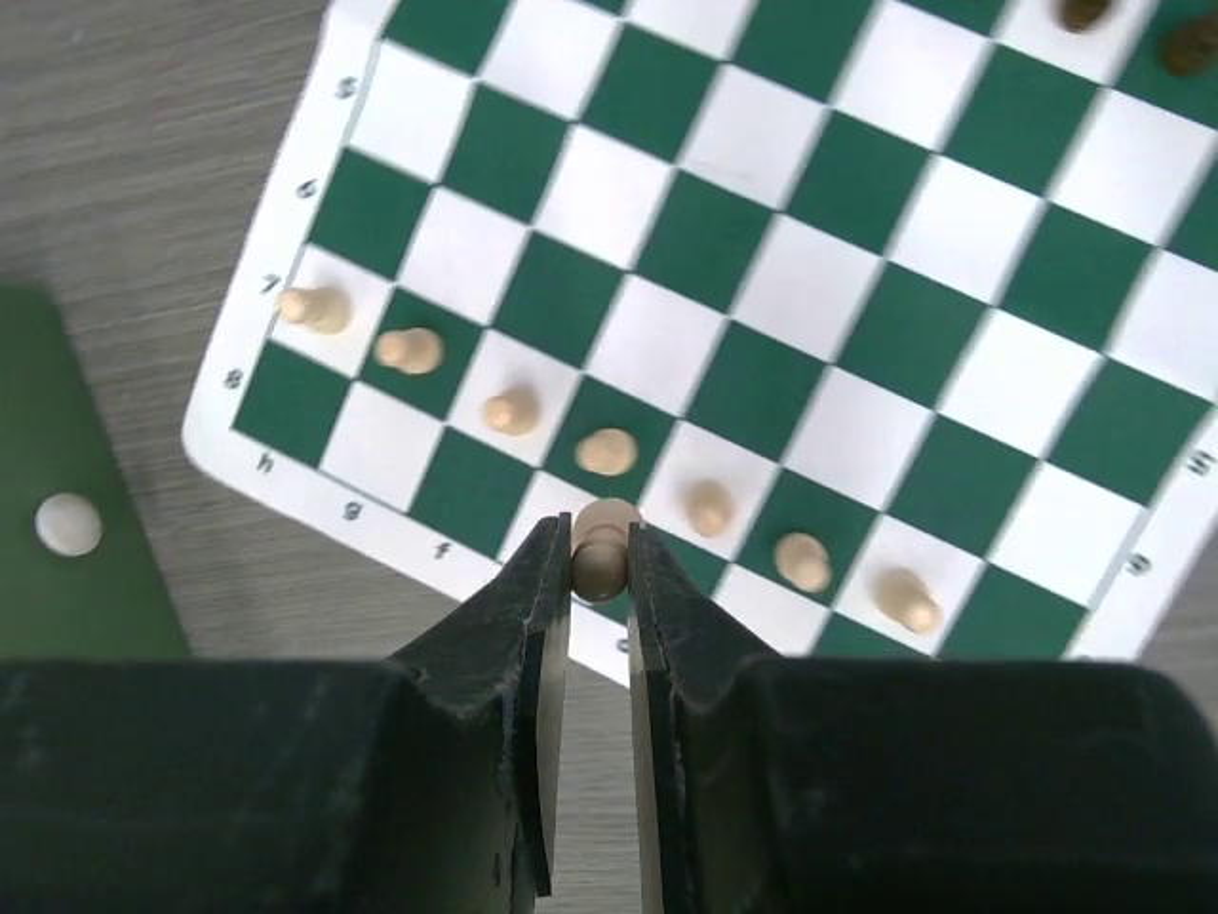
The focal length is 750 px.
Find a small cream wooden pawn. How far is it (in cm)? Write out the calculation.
Position in the image: (802, 560)
Endpoints: (779, 545), (831, 580)
Size in pixels = sqrt((831 - 779)^2 + (580 - 545)^2) = 63 px
Physical size ≈ 2.0 cm
Distance from the camera = focal length * physical size / size in pixels = 750 * 2.0 / 63 = 23.8 cm
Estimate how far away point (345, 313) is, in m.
0.261
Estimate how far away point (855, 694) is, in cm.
3.3
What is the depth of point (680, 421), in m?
0.251
